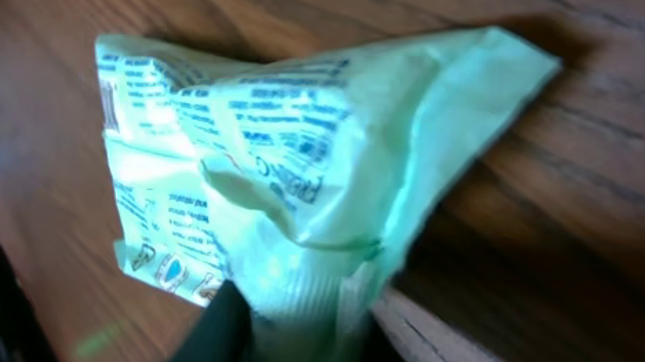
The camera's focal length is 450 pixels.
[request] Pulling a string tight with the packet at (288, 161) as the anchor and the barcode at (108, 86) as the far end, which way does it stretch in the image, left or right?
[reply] left
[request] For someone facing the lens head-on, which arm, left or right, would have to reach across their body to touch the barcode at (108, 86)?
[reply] left
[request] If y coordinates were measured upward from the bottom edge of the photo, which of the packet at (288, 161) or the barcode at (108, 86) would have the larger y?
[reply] the barcode
